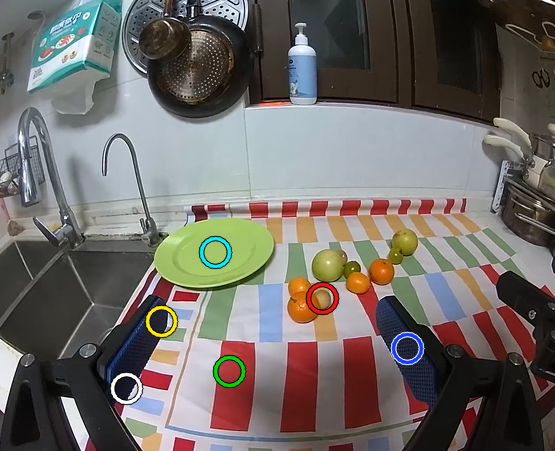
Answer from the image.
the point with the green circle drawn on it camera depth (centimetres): 24.7
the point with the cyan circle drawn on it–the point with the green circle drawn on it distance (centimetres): 24.4
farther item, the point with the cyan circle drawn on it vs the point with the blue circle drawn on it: point with the cyan circle drawn on it
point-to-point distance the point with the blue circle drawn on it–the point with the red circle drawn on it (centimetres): 25.6
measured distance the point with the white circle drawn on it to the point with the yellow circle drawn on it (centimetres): 3.8
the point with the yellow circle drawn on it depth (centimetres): 9.7
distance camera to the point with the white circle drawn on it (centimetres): 6.1
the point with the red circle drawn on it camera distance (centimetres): 32.7
